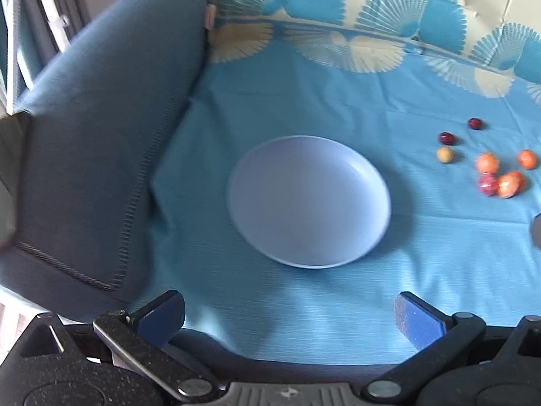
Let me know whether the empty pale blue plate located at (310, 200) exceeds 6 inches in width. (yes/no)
Yes.
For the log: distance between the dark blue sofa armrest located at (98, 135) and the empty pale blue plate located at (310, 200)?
Between the dark blue sofa armrest located at (98, 135) and the empty pale blue plate located at (310, 200), the distance is 10.4 inches.
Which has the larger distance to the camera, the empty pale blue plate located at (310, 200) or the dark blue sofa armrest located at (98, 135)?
Of the pair the empty pale blue plate located at (310, 200) and the dark blue sofa armrest located at (98, 135), the one farther out is the empty pale blue plate.
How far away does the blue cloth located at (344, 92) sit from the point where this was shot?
The blue cloth located at (344, 92) sits 21.3 inches from the camera.
